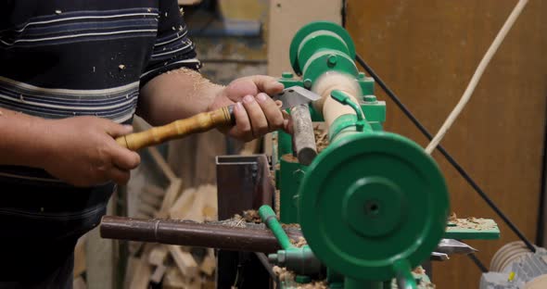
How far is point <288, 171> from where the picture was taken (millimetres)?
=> Point <288, 171> is at a depth of 1634 millimetres.
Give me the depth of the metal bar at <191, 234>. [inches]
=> The depth of the metal bar at <191, 234> is 56.1 inches.
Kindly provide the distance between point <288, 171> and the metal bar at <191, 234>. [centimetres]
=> From point <288, 171> to the metal bar at <191, 234> it is 26.8 centimetres.
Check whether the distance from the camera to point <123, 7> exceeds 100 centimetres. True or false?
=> True.
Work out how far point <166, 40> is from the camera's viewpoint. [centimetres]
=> The estimated depth of point <166, 40> from the camera is 176.1 centimetres.
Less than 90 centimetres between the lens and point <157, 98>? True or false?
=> False.
